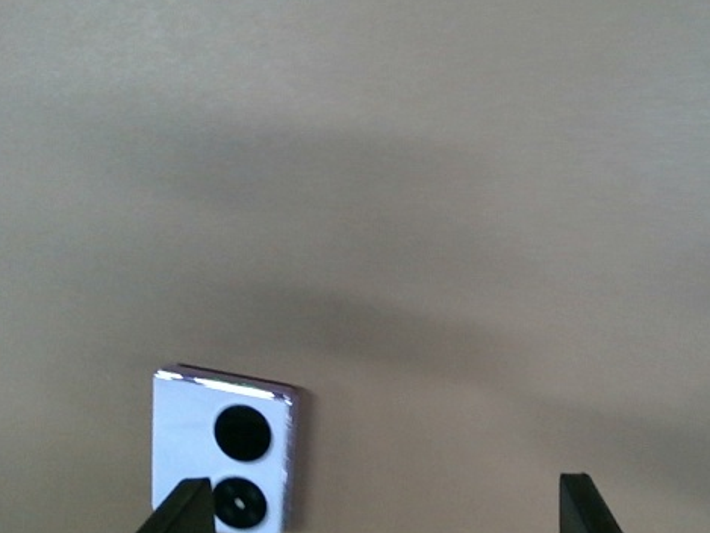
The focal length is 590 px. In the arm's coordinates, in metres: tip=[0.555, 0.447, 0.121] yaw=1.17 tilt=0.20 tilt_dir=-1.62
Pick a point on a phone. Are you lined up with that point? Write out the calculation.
Phone: at (226, 453)
Spot straight below the gripper: (449, 352)
Error right in the picture ≈ -0.112 m
Error up in the picture ≈ -0.054 m
Picture right, in the arm's axes = (cos(yaw), sin(yaw)) = (cos(1.17), sin(1.17)) = (0.390, 0.921)
Picture up, in the arm's axes = (-sin(yaw), cos(yaw)) = (-0.921, 0.390)
Move = error right × picture right + error up × picture up = -0.112 × (0.390, 0.921) + (-0.054) × (-0.921, 0.390) = (0.006, -0.124) m
New position = tip + move = (0.555, 0.447) + (0.006, -0.124) = (0.561, 0.323) m
Distance to move = √(0.006² + (-0.124)²) = 0.124 m
Lined up (within 0.02 m)? 0.124 ≥ 0.02, so no
